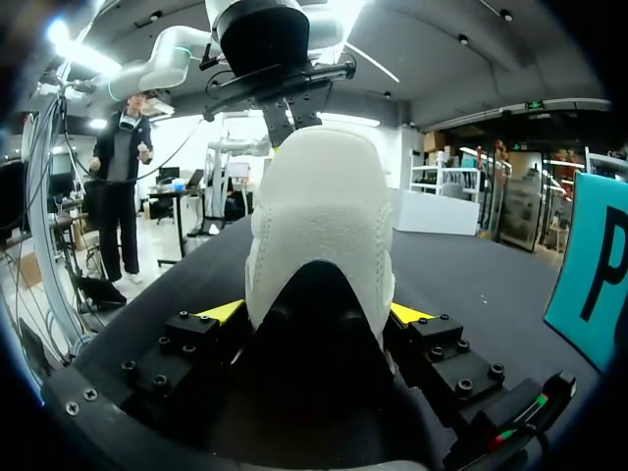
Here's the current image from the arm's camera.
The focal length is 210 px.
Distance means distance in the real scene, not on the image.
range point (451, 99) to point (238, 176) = 491 cm
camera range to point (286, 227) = 8 cm
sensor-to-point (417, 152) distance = 458 cm
